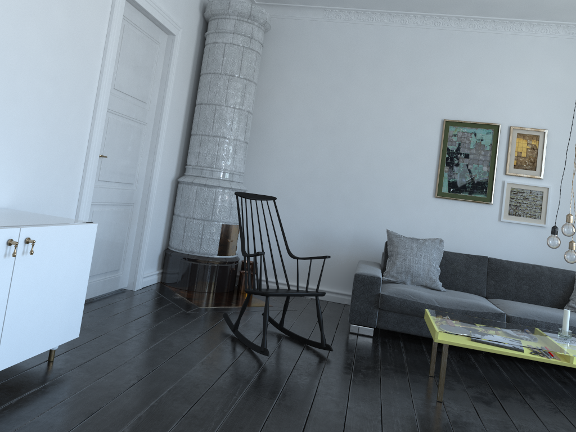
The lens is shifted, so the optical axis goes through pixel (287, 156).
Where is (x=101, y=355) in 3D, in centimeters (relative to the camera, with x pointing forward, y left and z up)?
(276, 104, -111)

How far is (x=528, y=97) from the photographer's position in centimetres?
502

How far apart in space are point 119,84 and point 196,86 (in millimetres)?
1463

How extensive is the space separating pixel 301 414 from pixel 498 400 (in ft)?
4.31

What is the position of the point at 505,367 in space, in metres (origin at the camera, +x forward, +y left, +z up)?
(3.63, -1.60, -1.54)

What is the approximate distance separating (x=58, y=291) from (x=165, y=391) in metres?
0.72

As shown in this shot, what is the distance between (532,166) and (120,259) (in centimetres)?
402

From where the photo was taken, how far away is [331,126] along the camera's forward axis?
534cm

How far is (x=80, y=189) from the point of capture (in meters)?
3.46

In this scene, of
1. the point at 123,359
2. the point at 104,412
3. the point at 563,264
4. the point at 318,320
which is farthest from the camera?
the point at 563,264

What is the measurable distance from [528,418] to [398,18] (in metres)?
3.90

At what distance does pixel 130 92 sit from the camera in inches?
160

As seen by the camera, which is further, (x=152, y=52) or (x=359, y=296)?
(x=152, y=52)

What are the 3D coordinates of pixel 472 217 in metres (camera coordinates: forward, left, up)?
(4.99, -1.86, -0.62)

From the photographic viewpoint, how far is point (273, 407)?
2.40m

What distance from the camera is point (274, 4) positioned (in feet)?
18.0

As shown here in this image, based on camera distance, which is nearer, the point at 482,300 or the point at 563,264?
the point at 482,300

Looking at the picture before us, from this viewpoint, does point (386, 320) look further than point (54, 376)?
Yes

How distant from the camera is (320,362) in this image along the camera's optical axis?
317cm

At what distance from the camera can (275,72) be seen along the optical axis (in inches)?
217

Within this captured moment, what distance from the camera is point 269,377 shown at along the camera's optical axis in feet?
9.13

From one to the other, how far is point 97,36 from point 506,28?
13.1 ft

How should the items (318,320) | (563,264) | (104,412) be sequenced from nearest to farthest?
(104,412)
(318,320)
(563,264)
